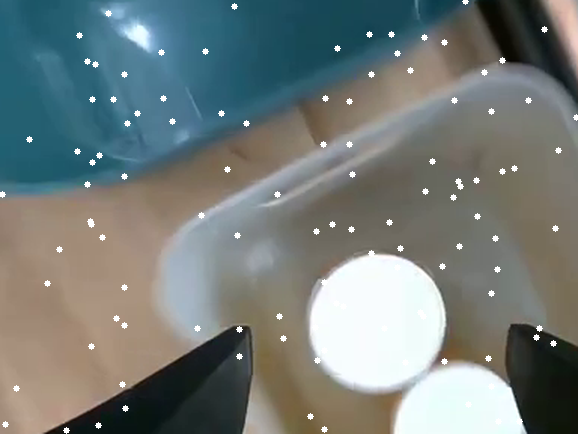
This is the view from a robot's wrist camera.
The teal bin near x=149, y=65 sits 175 mm from the gripper's fingertips.
